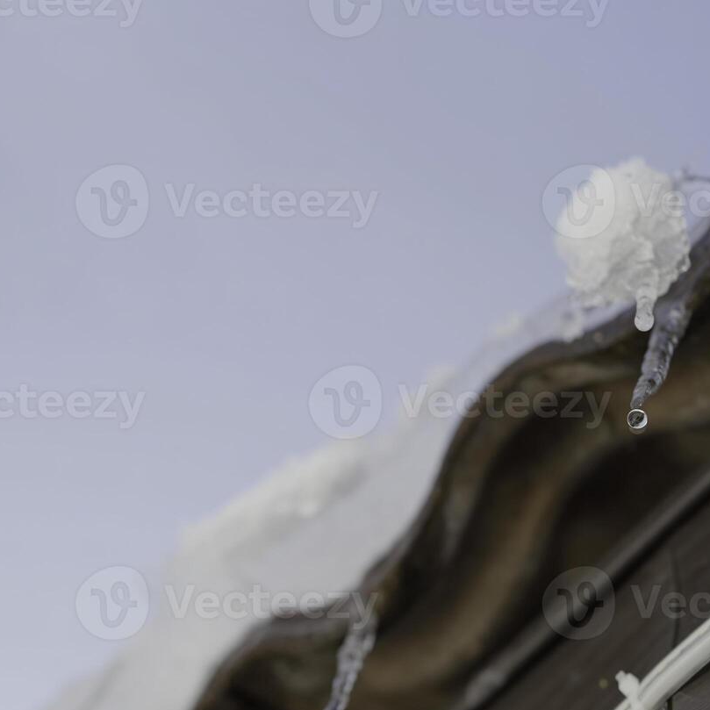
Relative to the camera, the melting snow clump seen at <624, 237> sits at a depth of 28.8 inches.
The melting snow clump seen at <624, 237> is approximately 2.6 inches in width.
